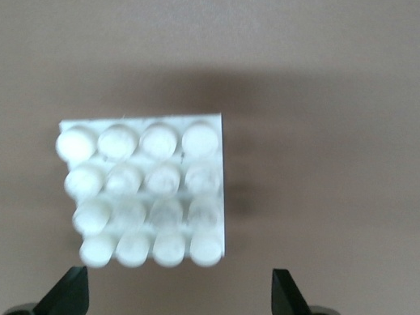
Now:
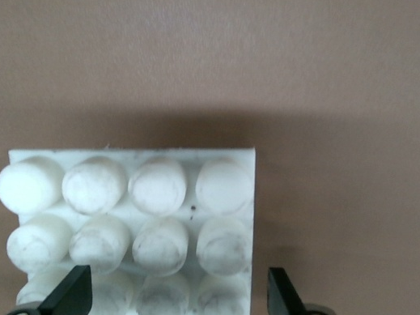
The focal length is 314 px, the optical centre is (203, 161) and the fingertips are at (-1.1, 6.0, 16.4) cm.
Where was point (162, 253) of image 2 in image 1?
[163, 185]
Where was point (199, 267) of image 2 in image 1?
[188, 193]
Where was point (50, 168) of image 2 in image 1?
[89, 132]
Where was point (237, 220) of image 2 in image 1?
[209, 161]
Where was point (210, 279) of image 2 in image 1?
[195, 200]
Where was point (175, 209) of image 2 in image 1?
[169, 156]
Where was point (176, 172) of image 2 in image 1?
[169, 131]
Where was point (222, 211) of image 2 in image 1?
[200, 156]
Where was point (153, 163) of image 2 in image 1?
[154, 126]
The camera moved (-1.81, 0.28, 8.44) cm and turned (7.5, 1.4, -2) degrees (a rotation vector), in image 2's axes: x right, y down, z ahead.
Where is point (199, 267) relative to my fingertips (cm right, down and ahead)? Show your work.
Match in image 1: (188, 193)
Lens distortion: small
Corrected for the turn = (188, 193) rotated by (-7.5, -1.4, 2) degrees = (178, 235)
Parallax in y = 235 − 267 = -32 px
Pixels from centre = 235 − 161 = 74 px
Depth = (focal length × move down − pixels from centre × move ahead) / parallax = (314 × 0.28 − 74 × 8.44) / (-32) = (87.92 − 624.56) / (-32) = -536.64 / (-32) = 16.8 cm
Right of the camera = (x − centre x) × depth / focal length = (199 − 203) × 16.8 / 314 = -0.2 cm
Down from the camera = (y − centre y) × depth / focal length = (267 − 161) × 16.8 / 314 = 5.7 cm
From the fingertips = (right, down, depth) − fingertips = (-0.2, 5.7, 16.8) − (-1.1, 6.0, 16.4) = (0.9, -0.3, 0.4) cm
Is that point where the fingertips would close? yes
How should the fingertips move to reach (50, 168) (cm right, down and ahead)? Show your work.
Match in image 1: (89, 132)
Lens distortion: small
Corrected for the turn = (89, 132) rotated by (-7.5, -1.4, 2) degrees = (81, 169)
Parallax in x = 81 − 50 = 31 px
Pixels from centre = 81 − 203 = -122 px
Depth = (focal length × move right − pixels from centre × move ahead) / parallax = (314 × (-1.81) − (-122) × 8.44) / 31 = (-568.34 − (-1029.68)) / 31 = 461.34 / 31 = 14.9 cm
Right of the camera = (x − centre x) × depth / focal length = (50 − 203) × 14.9 / 314 = -7.3 cm
Down from the camera = (y − centre y) × depth / focal length = (168 − 161) × 14.9 / 314 = 0.3 cm
From the fingertips = (right, down, depth) − fingertips = (-7.3, 0.3, 14.9) − (-1.1, 6.0, 16.4) = (-6.2, -5.7, -1.5) cm
Is that point where the fingertips would close? no
